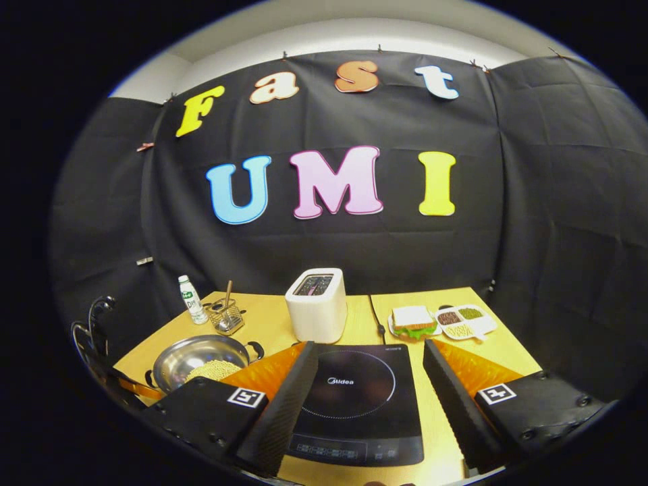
How far away from the viewer does the cooktop seen at 357,398 sit?
A) 489 millimeters
B) 863 millimeters
C) 1522 millimeters
D) 277 millimeters
D
Tell me the distance from the camera to the spot at 381,184.
A) 2225 millimeters
B) 1341 millimeters
C) 3691 millimeters
D) 808 millimeters
D
What's the depth to the sandwich plate seen at 414,320?
A) 1070 millimeters
B) 5051 millimeters
C) 493 millimeters
D) 2325 millimeters
C
checking depth order, the spot at 511,255 or the spot at 426,312 nearer the camera?
A) the spot at 426,312
B) the spot at 511,255
A
